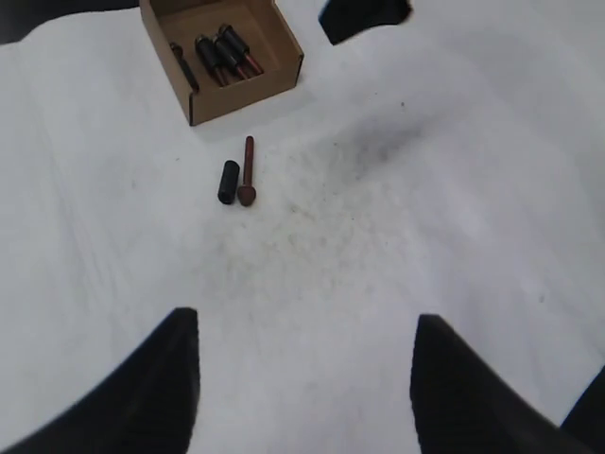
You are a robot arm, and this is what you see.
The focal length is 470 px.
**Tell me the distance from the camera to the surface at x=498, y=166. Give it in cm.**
53.4

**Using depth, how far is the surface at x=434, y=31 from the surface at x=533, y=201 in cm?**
26.7

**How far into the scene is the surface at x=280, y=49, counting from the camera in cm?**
52.5

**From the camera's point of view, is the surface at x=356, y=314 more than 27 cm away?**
yes

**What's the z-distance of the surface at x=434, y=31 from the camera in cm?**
62.9

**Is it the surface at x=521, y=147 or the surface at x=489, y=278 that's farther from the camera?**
surface at x=521, y=147

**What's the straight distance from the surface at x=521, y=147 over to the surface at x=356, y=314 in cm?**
30.5

